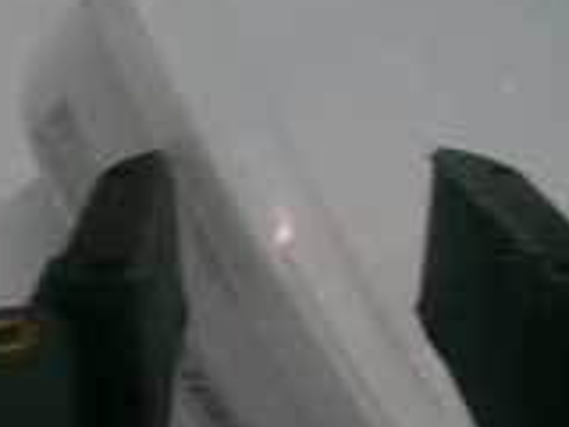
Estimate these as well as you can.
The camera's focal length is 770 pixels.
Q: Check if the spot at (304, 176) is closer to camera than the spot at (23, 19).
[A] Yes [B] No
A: A
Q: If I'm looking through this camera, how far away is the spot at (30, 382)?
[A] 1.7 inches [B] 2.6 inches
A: B
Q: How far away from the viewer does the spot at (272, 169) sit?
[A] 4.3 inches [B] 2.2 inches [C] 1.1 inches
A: A
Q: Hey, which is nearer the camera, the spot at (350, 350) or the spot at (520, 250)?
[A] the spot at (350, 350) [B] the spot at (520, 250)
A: B
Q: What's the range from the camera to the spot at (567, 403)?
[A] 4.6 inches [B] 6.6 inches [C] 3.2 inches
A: C
